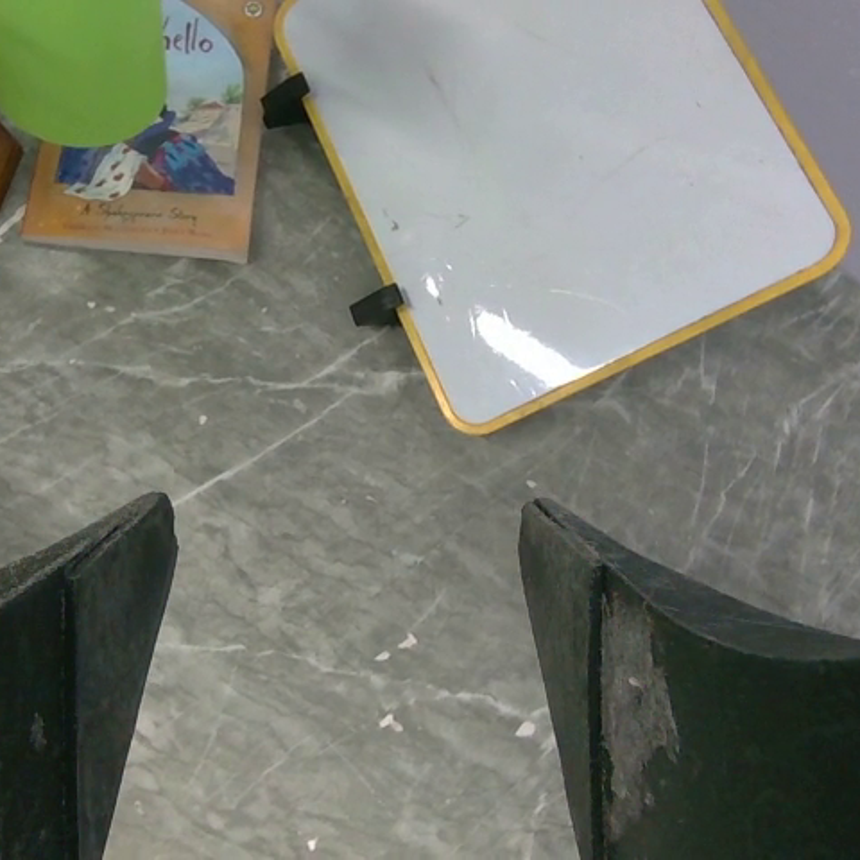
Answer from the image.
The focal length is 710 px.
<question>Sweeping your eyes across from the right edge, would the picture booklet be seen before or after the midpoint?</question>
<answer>after</answer>
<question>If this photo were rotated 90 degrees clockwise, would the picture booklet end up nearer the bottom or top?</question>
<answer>top</answer>
